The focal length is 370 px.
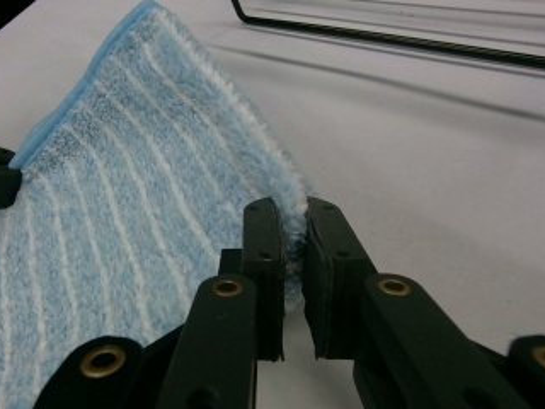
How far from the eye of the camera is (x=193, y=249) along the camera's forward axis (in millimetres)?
146

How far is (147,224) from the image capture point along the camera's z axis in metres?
0.167

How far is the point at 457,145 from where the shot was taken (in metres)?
0.148

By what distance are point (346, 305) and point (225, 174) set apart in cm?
10.0

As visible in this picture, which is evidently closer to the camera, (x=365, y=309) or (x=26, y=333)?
(x=365, y=309)

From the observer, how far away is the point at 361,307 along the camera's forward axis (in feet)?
0.233

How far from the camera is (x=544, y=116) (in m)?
0.144

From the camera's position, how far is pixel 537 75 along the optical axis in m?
0.154

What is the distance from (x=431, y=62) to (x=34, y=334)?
215 millimetres

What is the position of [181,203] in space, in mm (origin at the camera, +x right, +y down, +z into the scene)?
(-41, 0, 165)

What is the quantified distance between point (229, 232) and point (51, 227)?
4.02 inches

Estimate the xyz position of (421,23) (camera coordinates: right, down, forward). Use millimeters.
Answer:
(75, -92, 190)

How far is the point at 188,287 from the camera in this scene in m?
0.133

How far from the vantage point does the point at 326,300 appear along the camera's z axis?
3.02 inches

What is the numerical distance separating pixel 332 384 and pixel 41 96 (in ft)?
0.913

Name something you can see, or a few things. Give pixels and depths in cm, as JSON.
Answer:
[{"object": "cloth", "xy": [118, 190], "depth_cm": 18.2}]

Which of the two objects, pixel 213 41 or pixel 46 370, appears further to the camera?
pixel 213 41
